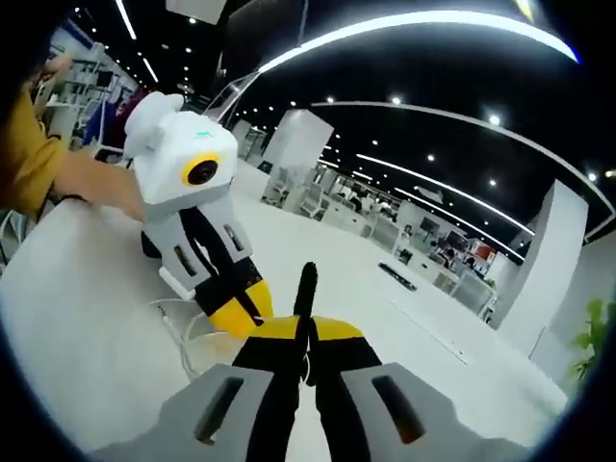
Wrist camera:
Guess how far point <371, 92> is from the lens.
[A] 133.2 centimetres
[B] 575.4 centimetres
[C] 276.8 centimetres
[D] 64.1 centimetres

C

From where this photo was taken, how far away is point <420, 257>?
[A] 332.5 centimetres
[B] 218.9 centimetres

B

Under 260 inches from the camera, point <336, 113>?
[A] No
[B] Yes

B

